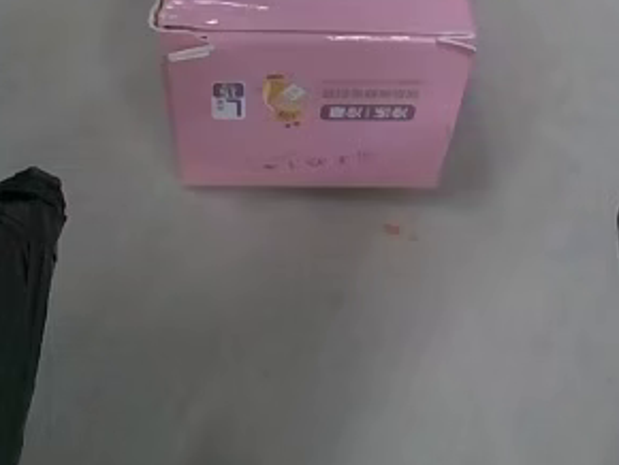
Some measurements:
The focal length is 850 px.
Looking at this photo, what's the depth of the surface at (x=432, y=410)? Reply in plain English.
The distance from the camera to the surface at (x=432, y=410) is 148 millimeters.
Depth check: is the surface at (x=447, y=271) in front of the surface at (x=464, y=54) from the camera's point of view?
no
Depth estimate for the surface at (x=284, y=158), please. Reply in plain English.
From where the picture was taken, the surface at (x=284, y=158) is about 164 millimeters away.
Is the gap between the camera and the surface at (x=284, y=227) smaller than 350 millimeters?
yes
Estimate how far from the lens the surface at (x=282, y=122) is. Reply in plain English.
The range from the camera to the surface at (x=282, y=122) is 155 millimeters.
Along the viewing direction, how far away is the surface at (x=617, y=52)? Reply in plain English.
The surface at (x=617, y=52) appears at a camera distance of 208 millimeters.
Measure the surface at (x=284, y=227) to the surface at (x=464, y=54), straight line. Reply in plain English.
The Euclidean distance from the surface at (x=284, y=227) to the surface at (x=464, y=54) measures 48 millimeters.
